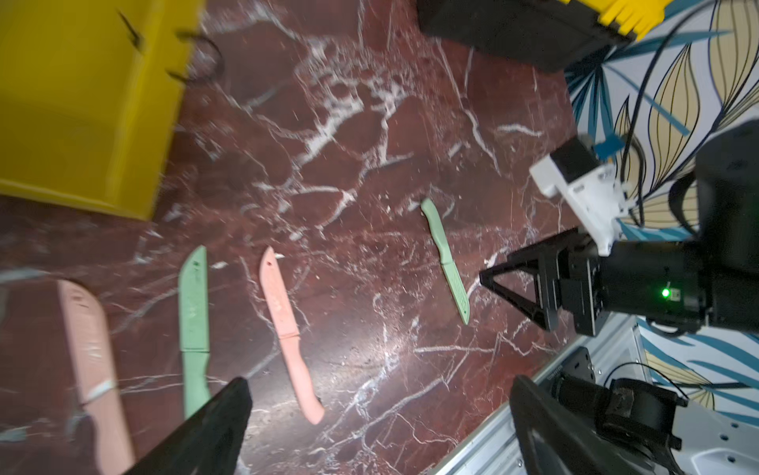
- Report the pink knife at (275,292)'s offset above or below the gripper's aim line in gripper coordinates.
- down 0.077 m
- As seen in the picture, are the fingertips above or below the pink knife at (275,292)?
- below
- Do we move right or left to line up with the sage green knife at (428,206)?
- right
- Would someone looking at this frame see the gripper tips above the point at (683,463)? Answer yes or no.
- yes
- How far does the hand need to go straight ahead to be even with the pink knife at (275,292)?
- 0.149 m
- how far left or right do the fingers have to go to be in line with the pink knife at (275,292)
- left 0.102 m
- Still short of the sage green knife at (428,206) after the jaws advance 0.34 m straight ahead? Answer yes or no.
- no
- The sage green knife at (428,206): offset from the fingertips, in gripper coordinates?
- right 0.066 m / down 0.038 m / forward 0.269 m
